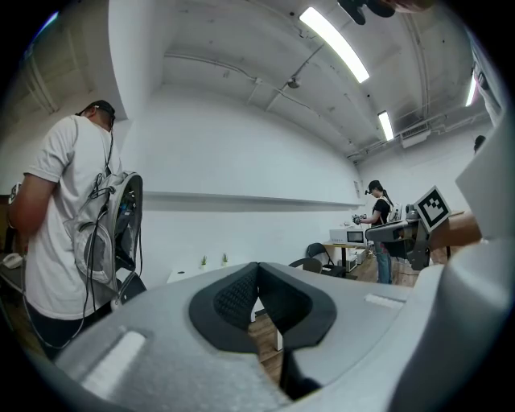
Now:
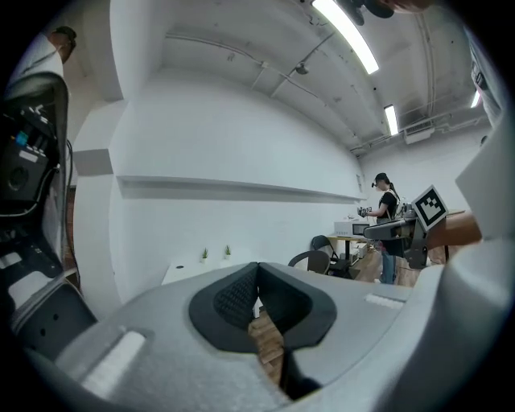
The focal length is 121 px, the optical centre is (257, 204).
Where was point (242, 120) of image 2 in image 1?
[238, 136]
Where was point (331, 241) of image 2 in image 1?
[328, 248]
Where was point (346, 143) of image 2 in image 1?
[343, 151]
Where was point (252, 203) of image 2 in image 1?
[248, 214]
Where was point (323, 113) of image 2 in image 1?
[318, 123]
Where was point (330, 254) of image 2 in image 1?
[325, 261]
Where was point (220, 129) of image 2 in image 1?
[218, 146]
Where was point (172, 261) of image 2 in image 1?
[174, 267]
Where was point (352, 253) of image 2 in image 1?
[349, 260]
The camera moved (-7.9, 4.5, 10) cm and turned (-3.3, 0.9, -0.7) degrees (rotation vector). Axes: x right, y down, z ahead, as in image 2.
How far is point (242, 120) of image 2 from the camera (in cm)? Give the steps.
In image 1: (238, 136)
Lens distortion: too large to triangulate
Depth by eye ≈ 128.6 cm
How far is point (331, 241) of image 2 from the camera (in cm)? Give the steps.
In image 1: (328, 248)
Lens distortion: too large to triangulate
Depth by eye ≈ 209.2 cm
